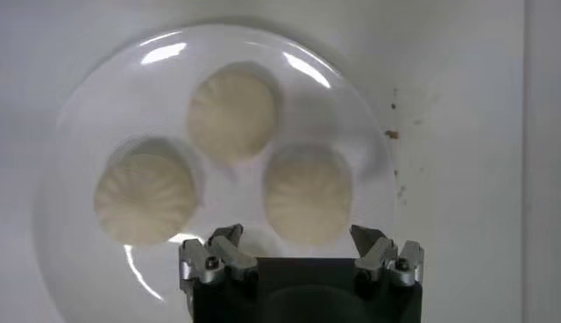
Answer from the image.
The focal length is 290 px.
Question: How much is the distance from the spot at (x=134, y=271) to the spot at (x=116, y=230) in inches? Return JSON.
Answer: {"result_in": 1.9}

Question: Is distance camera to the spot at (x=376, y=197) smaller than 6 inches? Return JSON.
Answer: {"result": false}

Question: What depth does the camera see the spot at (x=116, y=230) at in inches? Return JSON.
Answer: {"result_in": 9.3}

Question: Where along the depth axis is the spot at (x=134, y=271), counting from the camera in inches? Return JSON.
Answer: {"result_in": 10.1}

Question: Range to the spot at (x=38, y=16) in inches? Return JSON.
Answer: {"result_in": 10.3}

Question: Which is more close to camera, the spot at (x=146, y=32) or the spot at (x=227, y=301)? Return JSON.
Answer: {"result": "spot at (x=227, y=301)"}

